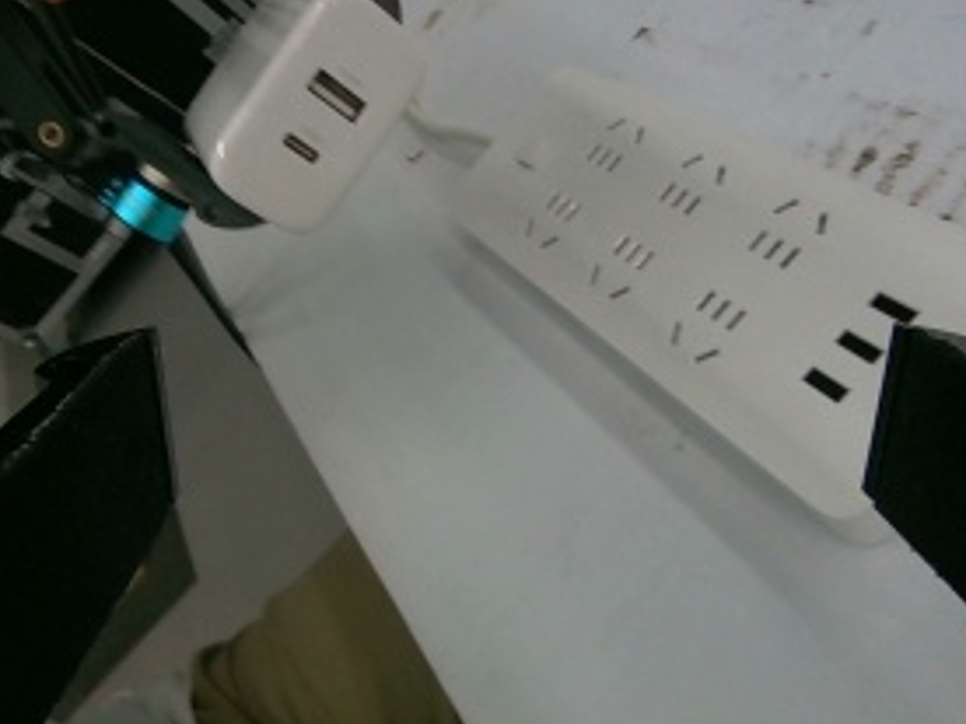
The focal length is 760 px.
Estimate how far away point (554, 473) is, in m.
0.286
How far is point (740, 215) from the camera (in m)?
0.253
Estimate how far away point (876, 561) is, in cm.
21.1
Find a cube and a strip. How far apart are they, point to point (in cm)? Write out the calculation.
Cube: pixel (299, 110), depth ≈ 15.0 cm
Strip: pixel (747, 274), depth ≈ 24.2 cm
Gap in the image plane ≈ 12.9 cm
Depth gap = 24.2 − 15.0 = 9.2 cm
Distance = √(gap in the image plane² + depth gap²) = √(12.9² + 9.2²) = 15.8 cm
